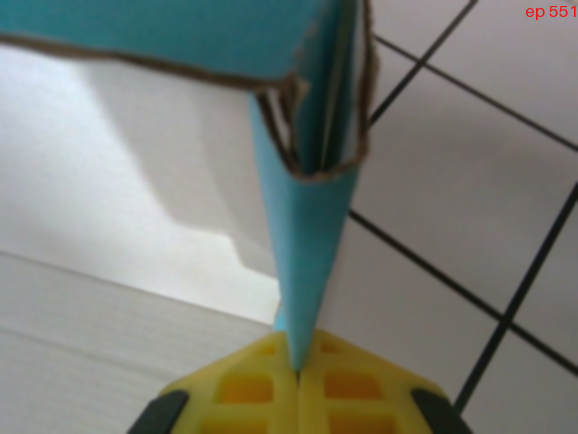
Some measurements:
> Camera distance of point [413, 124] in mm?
184 mm
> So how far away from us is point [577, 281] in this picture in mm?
154 mm
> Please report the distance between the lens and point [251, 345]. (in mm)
82 mm
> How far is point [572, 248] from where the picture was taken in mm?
159 mm
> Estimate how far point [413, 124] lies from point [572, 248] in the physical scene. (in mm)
92 mm
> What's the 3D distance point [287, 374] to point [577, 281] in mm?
152 mm
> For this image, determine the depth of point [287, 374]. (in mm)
68 mm
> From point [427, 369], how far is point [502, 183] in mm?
96 mm
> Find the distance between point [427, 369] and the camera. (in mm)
141 mm
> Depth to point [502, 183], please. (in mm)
171 mm
